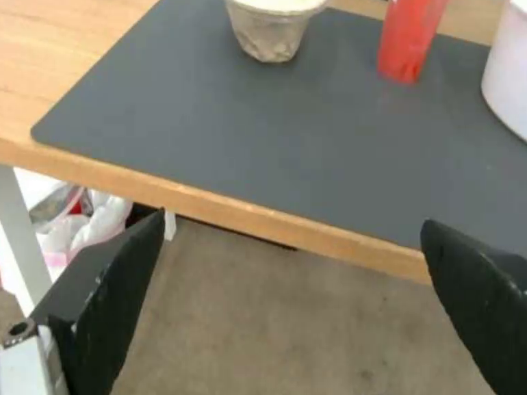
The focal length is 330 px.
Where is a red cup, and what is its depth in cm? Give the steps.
Position in the image: (416, 4)
Edge pixels: (386, 17), (434, 35)
Size in pixels = sqrt((434 - 386)**2 + (35 - 17)**2) = 51 px
True size ~ 5.7 cm
Distance from the camera = focal length * true size / size in pixels = 330 * 5.7 / 51 = 36.9 cm
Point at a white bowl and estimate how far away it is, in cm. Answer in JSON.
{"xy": [270, 26], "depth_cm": 34.9}
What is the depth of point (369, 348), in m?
1.090
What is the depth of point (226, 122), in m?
0.325
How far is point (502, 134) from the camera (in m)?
0.375
